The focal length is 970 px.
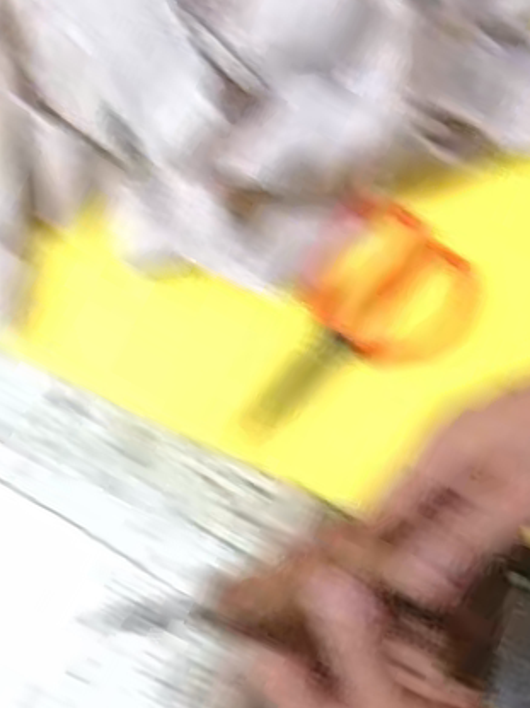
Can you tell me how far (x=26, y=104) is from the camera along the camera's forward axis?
2.149 ft

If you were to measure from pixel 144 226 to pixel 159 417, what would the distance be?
5.18 inches

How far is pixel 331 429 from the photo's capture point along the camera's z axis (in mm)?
650

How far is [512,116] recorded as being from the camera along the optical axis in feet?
2.205

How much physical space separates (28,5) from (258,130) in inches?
6.93

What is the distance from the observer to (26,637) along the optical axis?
691mm

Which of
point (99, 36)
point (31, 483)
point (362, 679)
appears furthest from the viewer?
point (31, 483)

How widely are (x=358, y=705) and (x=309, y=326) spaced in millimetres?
325

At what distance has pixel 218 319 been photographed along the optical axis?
0.675 meters

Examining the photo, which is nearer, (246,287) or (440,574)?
(440,574)

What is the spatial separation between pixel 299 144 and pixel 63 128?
0.160 meters

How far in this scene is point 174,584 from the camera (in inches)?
26.82

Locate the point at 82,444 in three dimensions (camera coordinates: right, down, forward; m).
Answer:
(-0.130, 0.064, 0.718)

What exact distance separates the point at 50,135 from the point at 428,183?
0.259 m

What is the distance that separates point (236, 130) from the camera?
630 mm

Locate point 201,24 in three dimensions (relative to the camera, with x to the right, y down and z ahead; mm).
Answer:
(-41, -217, 636)

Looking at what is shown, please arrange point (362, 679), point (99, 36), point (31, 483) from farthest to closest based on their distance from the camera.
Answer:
point (31, 483) → point (99, 36) → point (362, 679)

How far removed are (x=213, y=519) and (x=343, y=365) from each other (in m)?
0.144

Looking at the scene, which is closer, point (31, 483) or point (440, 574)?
point (440, 574)

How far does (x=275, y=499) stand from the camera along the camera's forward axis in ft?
2.269

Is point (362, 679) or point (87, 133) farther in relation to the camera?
point (87, 133)

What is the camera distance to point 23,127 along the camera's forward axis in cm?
66.2

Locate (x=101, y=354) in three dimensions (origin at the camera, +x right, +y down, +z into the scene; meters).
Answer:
(-0.112, -0.001, 0.685)
